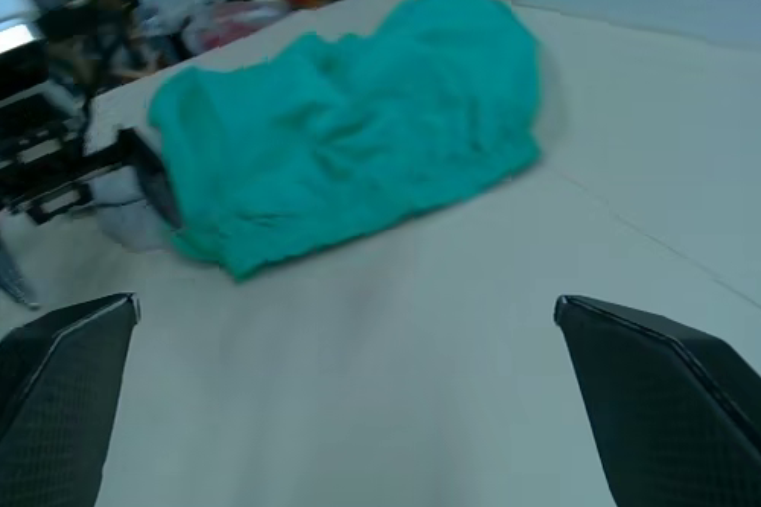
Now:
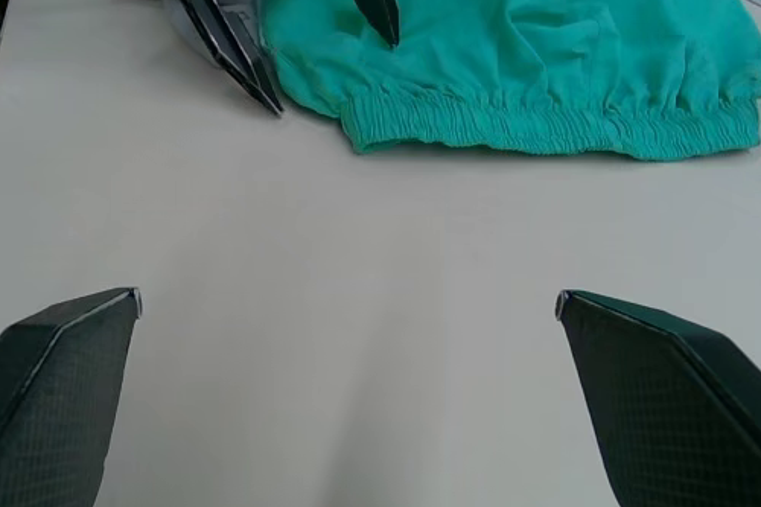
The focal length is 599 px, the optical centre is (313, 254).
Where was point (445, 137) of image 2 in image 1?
[292, 250]
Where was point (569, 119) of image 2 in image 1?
[386, 197]
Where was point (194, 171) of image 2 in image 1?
[135, 337]
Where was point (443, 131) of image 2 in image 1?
[290, 246]
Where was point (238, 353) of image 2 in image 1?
[167, 455]
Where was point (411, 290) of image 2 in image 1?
[273, 374]
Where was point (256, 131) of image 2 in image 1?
[173, 291]
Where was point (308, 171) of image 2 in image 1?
[208, 309]
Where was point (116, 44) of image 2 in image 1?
[76, 257]
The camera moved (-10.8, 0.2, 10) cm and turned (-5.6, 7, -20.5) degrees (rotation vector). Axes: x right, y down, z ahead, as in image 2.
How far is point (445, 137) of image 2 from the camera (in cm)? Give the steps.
In image 1: (292, 250)
Lens distortion: small
With the camera's turn undone = (292, 250) rotated by (5.6, -7, 20.5) degrees = (233, 172)
Parallax in x = 233 - 445 = -212 px
Pixels from centre = 233 - 313 = -80 px
Depth = (focal length × move right - pixels from centre × move ahead) / parallax = (599 × (-10.8) - (-80) × 10) / (-212) = (-6469.2 - (-800)) / (-212) = -5669.2 / (-212) = 26.7 cm
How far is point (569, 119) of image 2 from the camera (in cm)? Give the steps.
In image 1: (386, 197)
Lens distortion: small
With the camera's turn undone = (386, 197) rotated by (5.6, -7, 20.5) degrees = (340, 156)
Parallax in x = 340 - 569 = -229 px
Pixels from centre = 340 - 313 = 27 px
Depth = (focal length × move right - pixels from centre × move ahead) / parallax = (599 × (-10.8) - 27 × 10) / (-229) = (-6469.2 - 270) / (-229) = -6739.2 / (-229) = 29.4 cm
